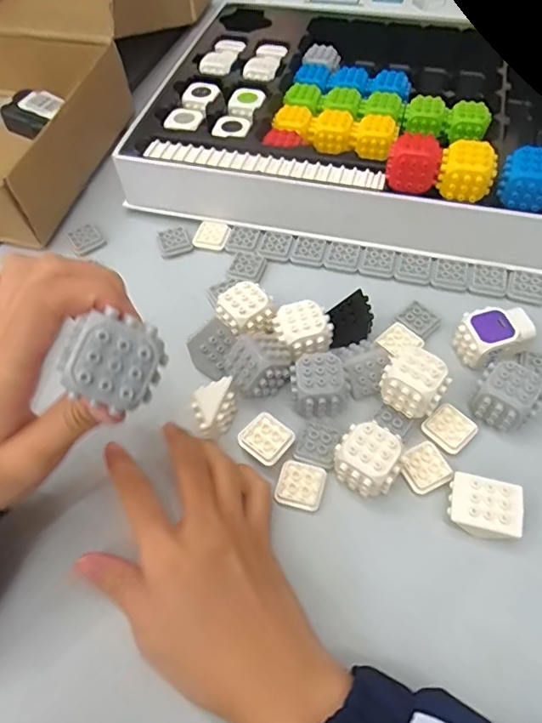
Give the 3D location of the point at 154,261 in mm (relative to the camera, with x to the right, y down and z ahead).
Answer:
(-96, -82, 426)

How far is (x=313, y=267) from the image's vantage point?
416mm

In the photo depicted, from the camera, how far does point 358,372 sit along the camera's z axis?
1.120 ft

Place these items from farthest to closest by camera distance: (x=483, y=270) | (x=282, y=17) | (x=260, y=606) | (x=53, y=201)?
1. (x=282, y=17)
2. (x=53, y=201)
3. (x=483, y=270)
4. (x=260, y=606)

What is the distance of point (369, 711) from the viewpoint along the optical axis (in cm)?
21.7

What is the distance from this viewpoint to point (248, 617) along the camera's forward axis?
244 millimetres

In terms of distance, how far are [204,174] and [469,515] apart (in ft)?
1.03

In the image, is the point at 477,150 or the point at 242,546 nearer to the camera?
the point at 242,546

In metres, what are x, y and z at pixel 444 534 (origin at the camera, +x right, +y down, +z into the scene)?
(0.101, 0.101, 0.301)

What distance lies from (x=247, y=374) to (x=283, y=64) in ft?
1.11

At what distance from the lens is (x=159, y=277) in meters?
0.42

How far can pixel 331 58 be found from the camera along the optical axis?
20.21 inches

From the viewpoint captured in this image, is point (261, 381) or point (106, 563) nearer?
point (106, 563)

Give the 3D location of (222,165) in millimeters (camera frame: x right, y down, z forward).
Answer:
(-39, -158, 416)

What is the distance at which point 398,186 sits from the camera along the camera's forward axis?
37.5 centimetres

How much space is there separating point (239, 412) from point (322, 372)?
6.5cm

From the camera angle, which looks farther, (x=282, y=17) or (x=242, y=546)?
(x=282, y=17)

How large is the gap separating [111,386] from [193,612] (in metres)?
0.12

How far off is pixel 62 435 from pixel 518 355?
0.29 metres

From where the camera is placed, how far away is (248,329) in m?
0.36

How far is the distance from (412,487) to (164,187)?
1.001ft

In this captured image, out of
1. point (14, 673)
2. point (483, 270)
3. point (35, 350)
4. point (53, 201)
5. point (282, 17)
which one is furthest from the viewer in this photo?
point (282, 17)

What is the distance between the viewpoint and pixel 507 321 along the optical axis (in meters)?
0.34
